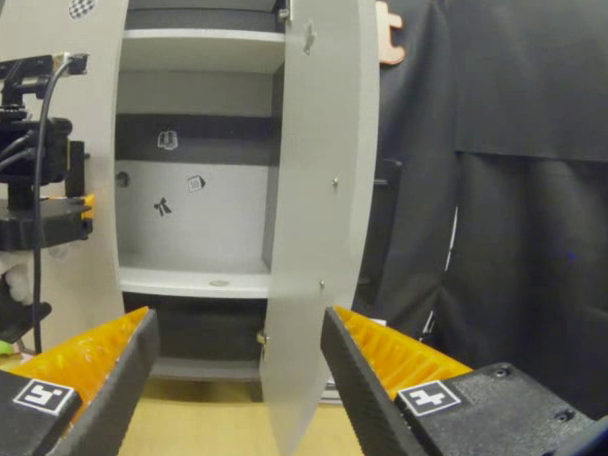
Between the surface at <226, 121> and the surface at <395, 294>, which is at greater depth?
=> Of the surface at <226, 121> and the surface at <395, 294>, the more remote from the camera is the surface at <395, 294>.
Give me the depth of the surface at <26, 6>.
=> The surface at <26, 6> has a depth from the camera of 9.9 inches.
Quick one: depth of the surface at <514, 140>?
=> The surface at <514, 140> sits 34.4 inches from the camera.
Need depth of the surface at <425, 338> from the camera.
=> Seen from the camera, the surface at <425, 338> lies at a depth of 53.4 inches.
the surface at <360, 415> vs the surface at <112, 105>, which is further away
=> As for the surface at <360, 415> and the surface at <112, 105>, the farther away is the surface at <112, 105>.
